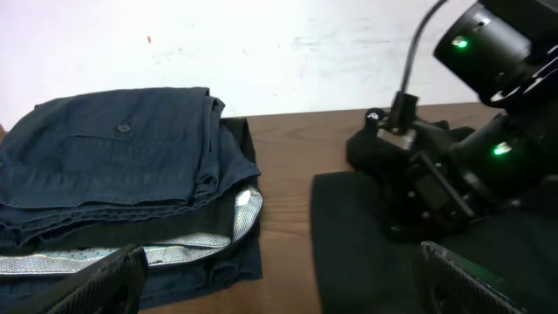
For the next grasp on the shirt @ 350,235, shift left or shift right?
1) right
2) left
1
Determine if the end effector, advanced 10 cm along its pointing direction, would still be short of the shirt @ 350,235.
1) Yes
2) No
1
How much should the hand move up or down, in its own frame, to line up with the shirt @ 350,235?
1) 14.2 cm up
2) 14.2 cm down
2
